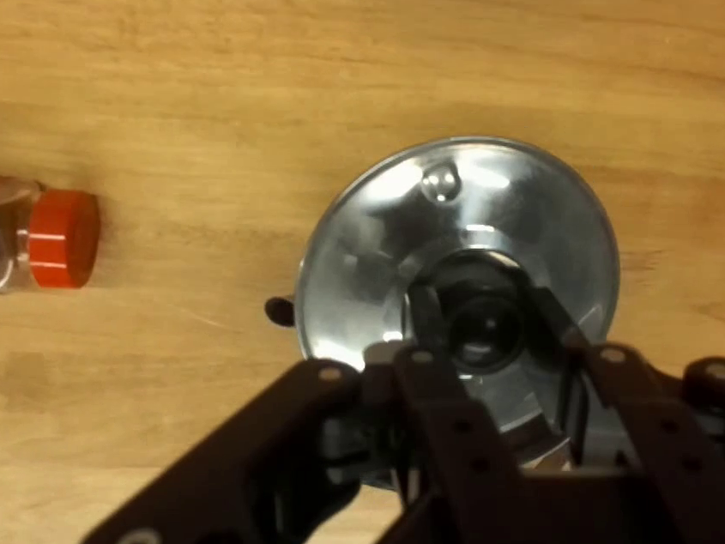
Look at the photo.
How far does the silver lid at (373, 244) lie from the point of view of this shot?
7 in
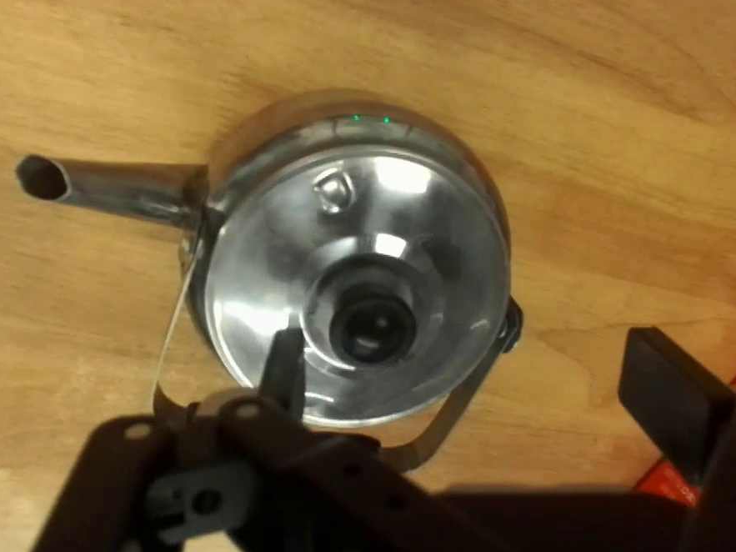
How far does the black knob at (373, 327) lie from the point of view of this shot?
7 in
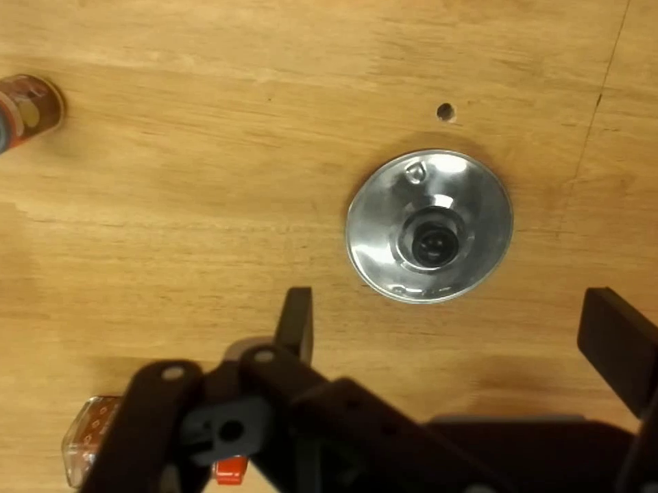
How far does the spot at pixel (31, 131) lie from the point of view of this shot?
9 in
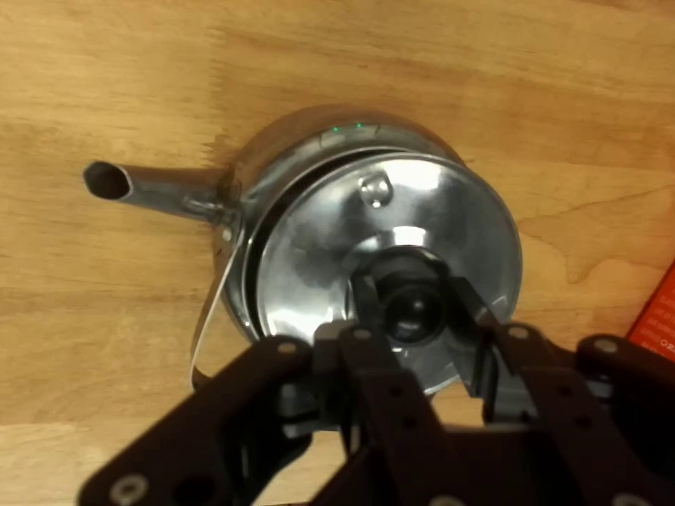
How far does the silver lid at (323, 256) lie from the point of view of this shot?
7 in
